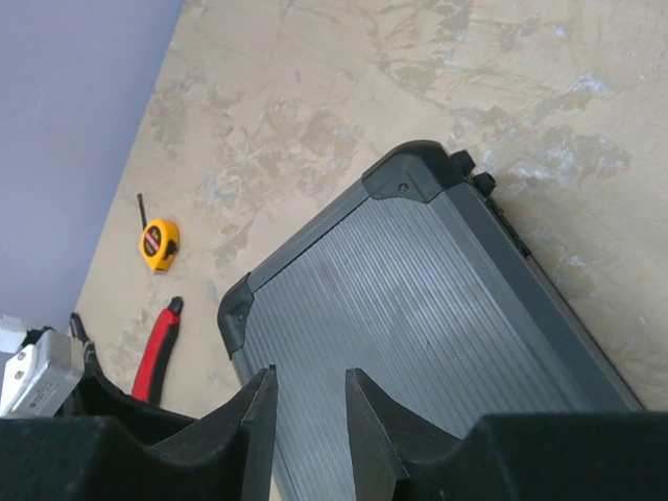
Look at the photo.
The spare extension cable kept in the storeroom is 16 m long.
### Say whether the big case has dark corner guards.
Yes, the big case has dark guards on its corners.

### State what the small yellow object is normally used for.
It is a tape measure, normally used for measuring lengths.

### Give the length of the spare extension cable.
16 m

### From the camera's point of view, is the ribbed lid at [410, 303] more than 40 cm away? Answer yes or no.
No.

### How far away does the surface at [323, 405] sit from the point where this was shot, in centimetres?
28.6 cm.

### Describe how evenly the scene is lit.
The scene is lit fairly evenly with soft light and no harsh shadows.

